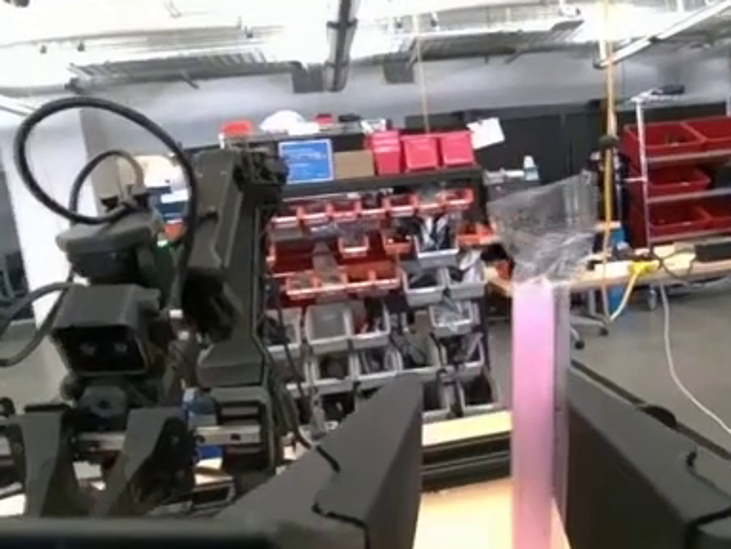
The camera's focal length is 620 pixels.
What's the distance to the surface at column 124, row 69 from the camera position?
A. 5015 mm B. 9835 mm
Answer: A
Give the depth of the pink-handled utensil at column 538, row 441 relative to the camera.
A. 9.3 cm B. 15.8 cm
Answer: A
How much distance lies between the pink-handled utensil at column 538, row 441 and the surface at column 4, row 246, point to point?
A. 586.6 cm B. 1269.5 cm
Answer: A
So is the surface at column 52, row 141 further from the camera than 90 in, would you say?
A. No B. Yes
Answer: B
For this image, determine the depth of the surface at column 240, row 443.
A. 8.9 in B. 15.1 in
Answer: B
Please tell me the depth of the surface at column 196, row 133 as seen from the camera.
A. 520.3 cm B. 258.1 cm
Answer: A
